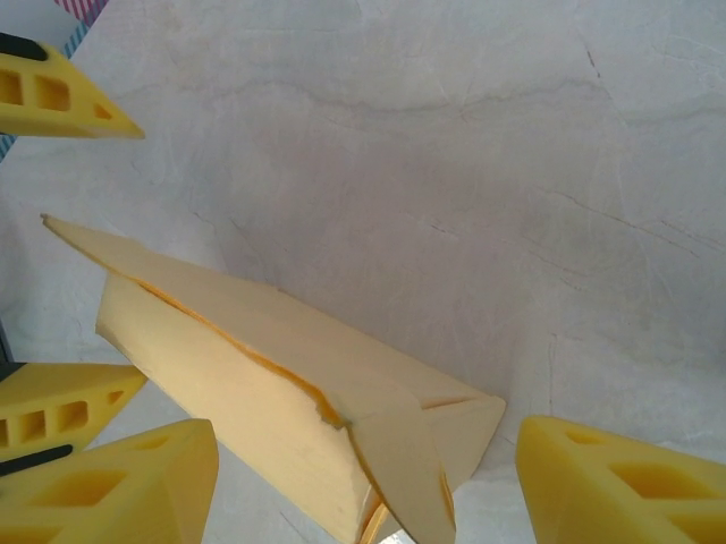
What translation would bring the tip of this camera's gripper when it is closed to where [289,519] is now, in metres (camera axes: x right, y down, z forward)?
(-0.039, 0.099, 0.149)

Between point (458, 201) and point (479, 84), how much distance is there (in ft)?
0.23

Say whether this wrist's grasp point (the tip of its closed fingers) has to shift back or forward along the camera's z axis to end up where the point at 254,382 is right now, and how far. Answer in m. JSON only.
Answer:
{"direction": "forward", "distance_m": 0.040}

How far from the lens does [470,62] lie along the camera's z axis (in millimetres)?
259

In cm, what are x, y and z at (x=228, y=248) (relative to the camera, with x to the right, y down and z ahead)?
(-9.1, -1.8, 31.5)

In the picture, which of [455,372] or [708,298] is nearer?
[708,298]

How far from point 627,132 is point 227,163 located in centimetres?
26.2

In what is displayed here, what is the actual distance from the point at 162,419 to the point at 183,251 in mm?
122

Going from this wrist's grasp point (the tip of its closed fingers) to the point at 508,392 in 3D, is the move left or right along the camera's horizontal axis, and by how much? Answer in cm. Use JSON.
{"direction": "right", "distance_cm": 6.9}

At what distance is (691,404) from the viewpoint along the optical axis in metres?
0.17

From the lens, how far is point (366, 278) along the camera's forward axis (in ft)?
0.84

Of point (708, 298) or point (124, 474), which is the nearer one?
point (124, 474)

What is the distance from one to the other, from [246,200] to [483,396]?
0.687 feet

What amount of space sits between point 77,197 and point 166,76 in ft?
0.48

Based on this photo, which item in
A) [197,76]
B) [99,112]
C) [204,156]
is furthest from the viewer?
[197,76]

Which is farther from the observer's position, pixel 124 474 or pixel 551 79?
pixel 551 79

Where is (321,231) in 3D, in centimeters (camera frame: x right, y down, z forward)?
(-2.3, -2.6, 28.0)

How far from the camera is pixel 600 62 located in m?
0.22

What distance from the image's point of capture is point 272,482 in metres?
0.13

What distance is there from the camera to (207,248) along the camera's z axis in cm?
32.5

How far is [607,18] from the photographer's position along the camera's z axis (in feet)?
0.75

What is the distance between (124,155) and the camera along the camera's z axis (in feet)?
1.34

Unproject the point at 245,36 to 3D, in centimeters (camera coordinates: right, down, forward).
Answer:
(-9.3, -19.7, 36.7)

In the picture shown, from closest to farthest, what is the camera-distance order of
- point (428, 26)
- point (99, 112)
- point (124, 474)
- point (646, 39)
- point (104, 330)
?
point (124, 474)
point (99, 112)
point (104, 330)
point (646, 39)
point (428, 26)

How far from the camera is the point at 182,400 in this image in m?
0.16

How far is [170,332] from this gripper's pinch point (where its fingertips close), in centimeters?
9.7

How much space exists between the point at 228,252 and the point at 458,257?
0.17m
